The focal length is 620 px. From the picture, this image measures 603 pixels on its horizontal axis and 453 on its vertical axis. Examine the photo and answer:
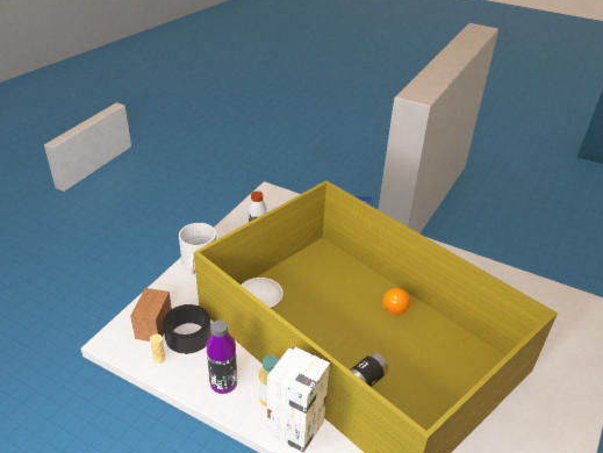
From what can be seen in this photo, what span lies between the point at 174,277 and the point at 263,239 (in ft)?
0.78

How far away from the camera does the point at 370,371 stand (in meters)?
1.20

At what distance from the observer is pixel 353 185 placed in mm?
2972

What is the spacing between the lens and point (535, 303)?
1201 mm

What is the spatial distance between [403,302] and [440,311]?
10.2 centimetres

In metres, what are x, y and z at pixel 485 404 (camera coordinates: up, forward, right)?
(-0.324, 1.126, 0.332)

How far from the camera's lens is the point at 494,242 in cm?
266.6

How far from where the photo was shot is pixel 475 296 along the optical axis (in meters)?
1.30

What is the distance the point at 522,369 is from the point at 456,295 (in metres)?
0.21

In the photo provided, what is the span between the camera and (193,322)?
1.35 meters

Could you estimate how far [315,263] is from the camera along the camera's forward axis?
1.52 metres

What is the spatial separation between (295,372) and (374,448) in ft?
0.68

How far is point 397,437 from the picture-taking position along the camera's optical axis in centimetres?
101.4

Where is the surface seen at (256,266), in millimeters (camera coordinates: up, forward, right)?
(-95, 1453, -107)
